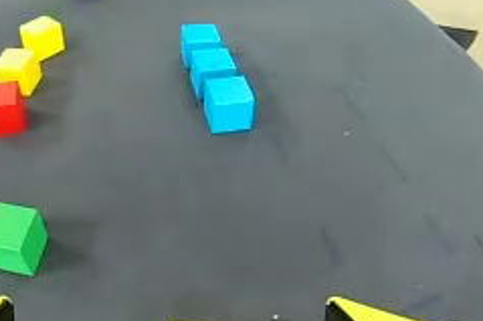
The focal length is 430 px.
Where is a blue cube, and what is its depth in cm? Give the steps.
Location: (227, 97)
Edge pixels: (225, 76), (232, 132)
Apparent size = √((232 − 225)² + (132 − 76)²) = 56 px
Physical size ≈ 4.2 cm
Distance from the camera = focal length × physical size ÷ apparent size = 430 × 4.2 ÷ 56 = 32.2 cm
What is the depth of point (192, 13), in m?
0.452
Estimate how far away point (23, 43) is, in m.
0.412
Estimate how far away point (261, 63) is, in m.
0.384
